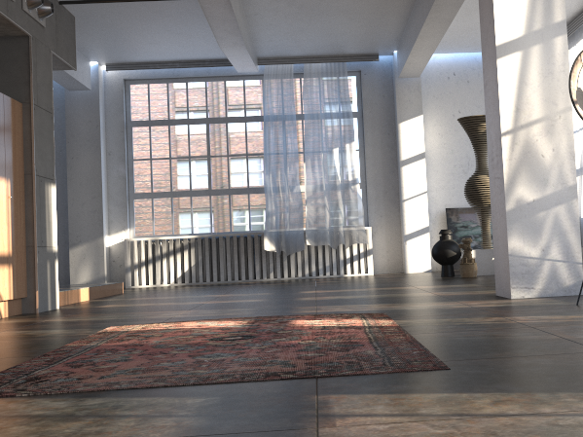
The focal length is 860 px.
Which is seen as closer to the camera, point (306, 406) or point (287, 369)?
point (306, 406)

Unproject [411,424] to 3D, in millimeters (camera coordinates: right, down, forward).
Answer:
(297, 510, 2125)

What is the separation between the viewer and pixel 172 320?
641cm

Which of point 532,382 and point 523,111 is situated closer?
point 532,382

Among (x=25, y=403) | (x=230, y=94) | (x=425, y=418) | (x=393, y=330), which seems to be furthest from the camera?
(x=230, y=94)

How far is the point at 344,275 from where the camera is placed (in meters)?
15.2

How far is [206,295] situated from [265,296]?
1330 mm

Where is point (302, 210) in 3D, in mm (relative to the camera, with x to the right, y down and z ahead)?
(193, -137, 15053)

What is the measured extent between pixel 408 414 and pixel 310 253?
13.0m

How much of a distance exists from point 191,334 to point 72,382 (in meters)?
1.67

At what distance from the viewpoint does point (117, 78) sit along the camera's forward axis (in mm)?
15842

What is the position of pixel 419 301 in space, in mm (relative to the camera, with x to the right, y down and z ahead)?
(1047, 679, 7023)

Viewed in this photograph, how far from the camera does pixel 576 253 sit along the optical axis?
6.65 metres

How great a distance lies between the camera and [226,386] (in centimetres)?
297

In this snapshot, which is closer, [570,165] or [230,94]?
[570,165]

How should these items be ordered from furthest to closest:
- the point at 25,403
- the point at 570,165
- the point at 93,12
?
the point at 93,12 → the point at 570,165 → the point at 25,403

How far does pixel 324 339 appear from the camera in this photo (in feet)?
14.1

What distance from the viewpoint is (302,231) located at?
1483cm

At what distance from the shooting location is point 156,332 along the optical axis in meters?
5.18

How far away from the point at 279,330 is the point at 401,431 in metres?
2.86

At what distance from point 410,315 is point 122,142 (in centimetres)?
1110

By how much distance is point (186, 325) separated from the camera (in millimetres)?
5488

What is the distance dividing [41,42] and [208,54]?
6193mm
